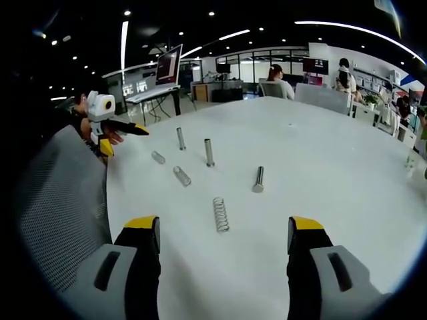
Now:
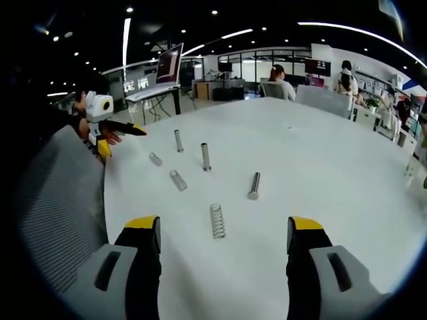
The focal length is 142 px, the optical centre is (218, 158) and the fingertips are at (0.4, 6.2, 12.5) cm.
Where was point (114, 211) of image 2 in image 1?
[116, 210]
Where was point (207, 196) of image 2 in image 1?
[211, 191]
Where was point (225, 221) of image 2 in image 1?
[228, 214]
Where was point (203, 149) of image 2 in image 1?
[207, 144]
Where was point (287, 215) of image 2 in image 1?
[288, 213]
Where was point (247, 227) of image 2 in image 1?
[252, 220]
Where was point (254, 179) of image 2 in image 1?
[258, 172]
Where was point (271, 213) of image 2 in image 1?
[275, 205]
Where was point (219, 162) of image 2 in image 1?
[222, 158]
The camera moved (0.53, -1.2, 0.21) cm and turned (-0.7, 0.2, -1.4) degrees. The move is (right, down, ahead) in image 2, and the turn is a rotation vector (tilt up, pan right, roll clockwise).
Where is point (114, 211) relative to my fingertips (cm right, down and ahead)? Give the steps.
Same point in image 1: (116, 210)
Lens distortion: too large to triangulate
Estimated depth ≈ 19.9 cm
Right of the camera ≈ -19.6 cm
Down from the camera ≈ 10.0 cm
From the fingertips = (right, down, depth) - fingertips = (-19.6, 10.0, 19.9) - (0.4, 6.2, 12.5) = (-20.0, 3.8, 7.4) cm
Would closing now pinch that exact spot? no
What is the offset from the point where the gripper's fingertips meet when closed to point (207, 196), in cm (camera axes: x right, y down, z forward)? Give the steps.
Same point in image 1: (211, 191)
Lens distortion: small
Without the rotation = (211, 191) rotated by (0.7, -0.2, 1.4) degrees = (210, 189)
Parallax in y = 189 - 196 = -7 px, too small to triangulate
Estimated depth ≈ 23.2 cm
Right of the camera ≈ -1.8 cm
Down from the camera ≈ 6.5 cm
From the fingertips = (right, down, depth) - fingertips = (-1.8, 6.5, 23.2) - (0.4, 6.2, 12.5) = (-2.2, 0.3, 10.7) cm
Would closing now pinch that exact spot? no
